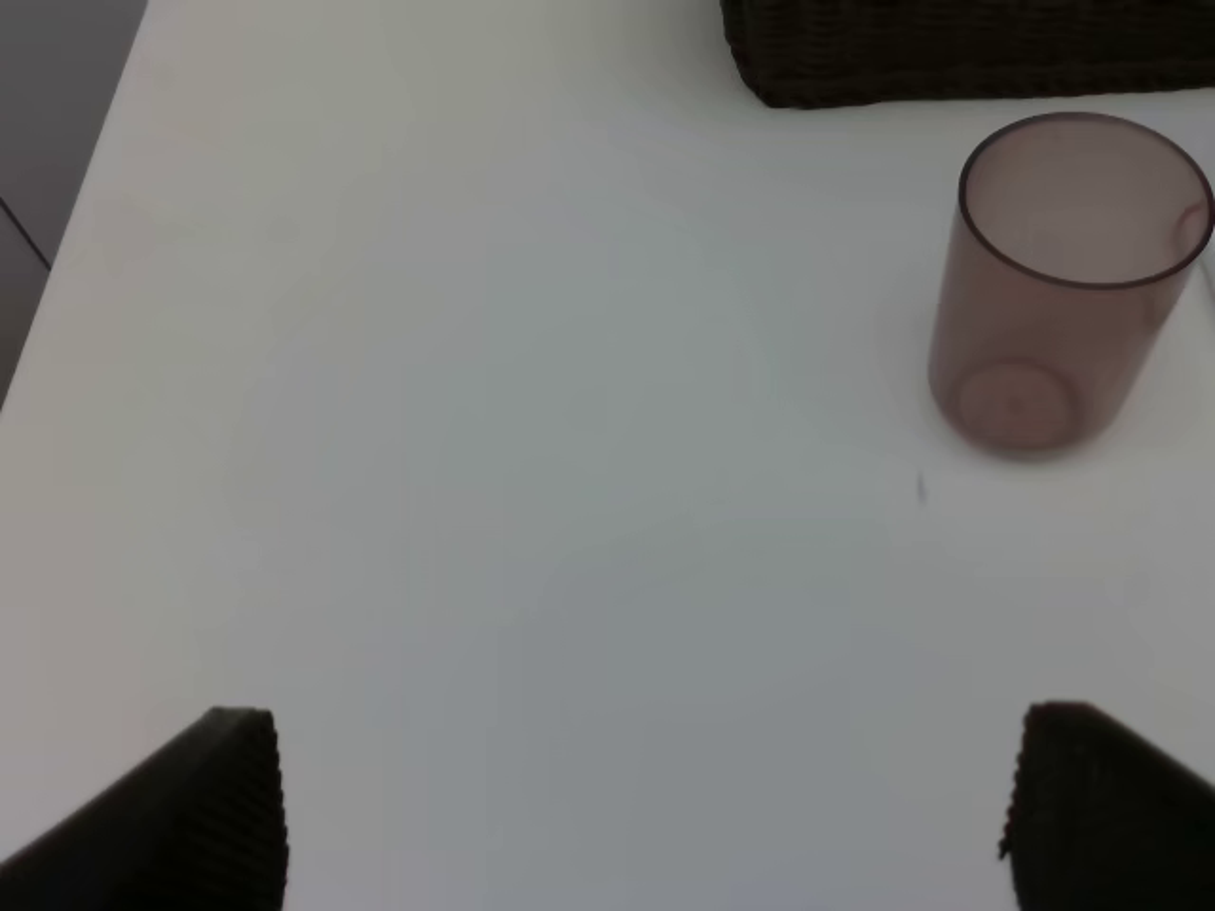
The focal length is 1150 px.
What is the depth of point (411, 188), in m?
0.482
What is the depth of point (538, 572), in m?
0.383
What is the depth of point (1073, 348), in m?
0.336
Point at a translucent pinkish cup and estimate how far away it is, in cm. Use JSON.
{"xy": [1064, 285], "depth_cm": 31.6}
